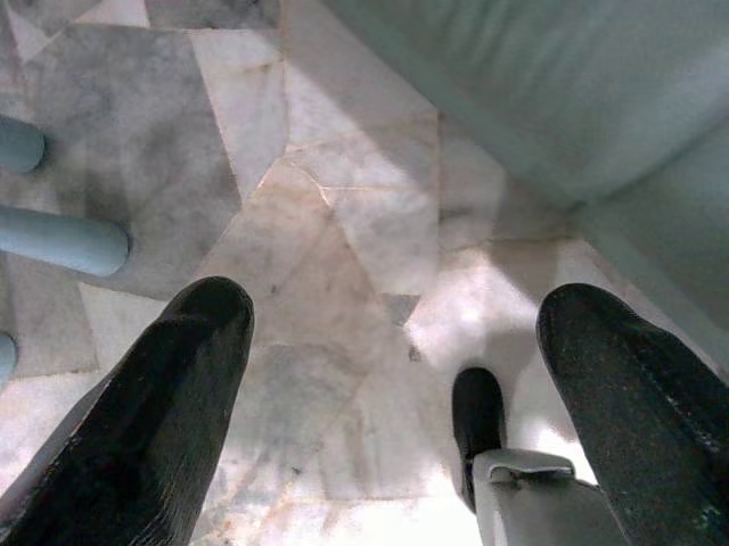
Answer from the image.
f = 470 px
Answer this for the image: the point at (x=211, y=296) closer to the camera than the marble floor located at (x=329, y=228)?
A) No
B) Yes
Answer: B
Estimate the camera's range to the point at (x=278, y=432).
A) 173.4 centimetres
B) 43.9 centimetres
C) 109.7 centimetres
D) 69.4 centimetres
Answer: D
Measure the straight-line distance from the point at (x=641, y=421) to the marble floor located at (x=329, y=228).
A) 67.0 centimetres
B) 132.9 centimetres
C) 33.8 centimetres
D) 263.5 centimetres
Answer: A
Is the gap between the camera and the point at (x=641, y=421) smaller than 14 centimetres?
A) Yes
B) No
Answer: A
